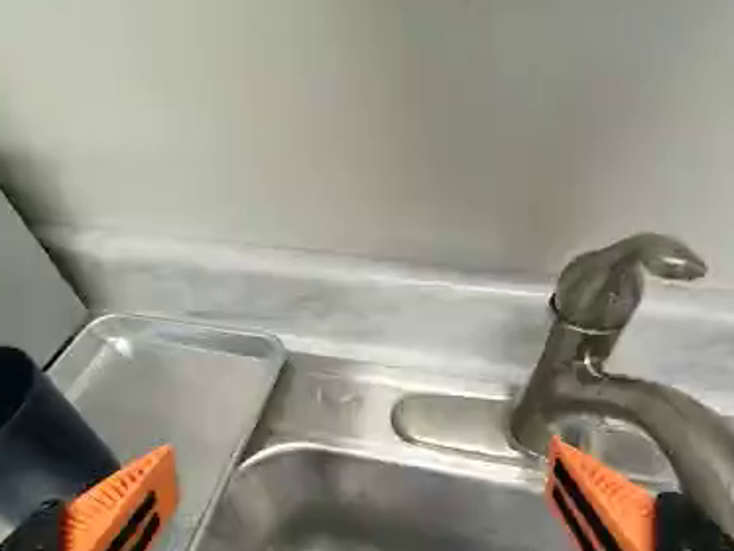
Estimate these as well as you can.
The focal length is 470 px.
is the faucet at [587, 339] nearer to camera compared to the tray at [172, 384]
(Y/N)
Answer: Y
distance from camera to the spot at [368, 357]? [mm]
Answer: 486 mm or so.
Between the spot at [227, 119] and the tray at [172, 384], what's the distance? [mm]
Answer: 262 mm or so.
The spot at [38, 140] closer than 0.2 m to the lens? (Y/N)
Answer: N
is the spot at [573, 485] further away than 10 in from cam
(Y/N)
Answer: N
